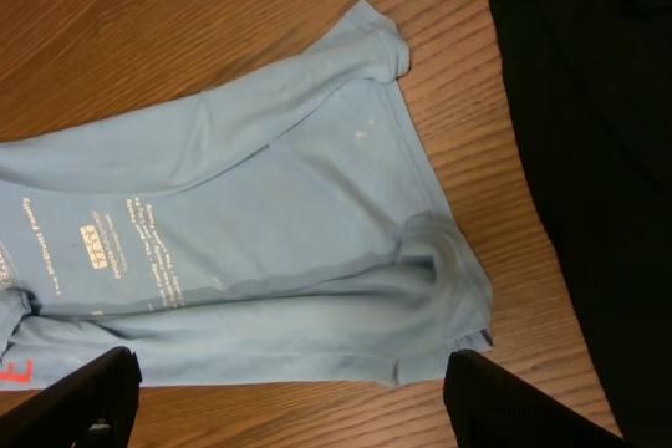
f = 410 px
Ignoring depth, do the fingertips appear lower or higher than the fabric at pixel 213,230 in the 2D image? lower
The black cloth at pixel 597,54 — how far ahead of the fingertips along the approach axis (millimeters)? 190 mm
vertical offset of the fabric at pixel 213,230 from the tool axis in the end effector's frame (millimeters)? down: 77 mm
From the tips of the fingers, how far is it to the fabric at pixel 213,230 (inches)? 10.1 in
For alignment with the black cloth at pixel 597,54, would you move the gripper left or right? right
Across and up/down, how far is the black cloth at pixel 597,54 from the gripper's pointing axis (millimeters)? right: 183 mm, up: 63 mm
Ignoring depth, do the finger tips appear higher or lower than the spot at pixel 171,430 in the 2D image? higher
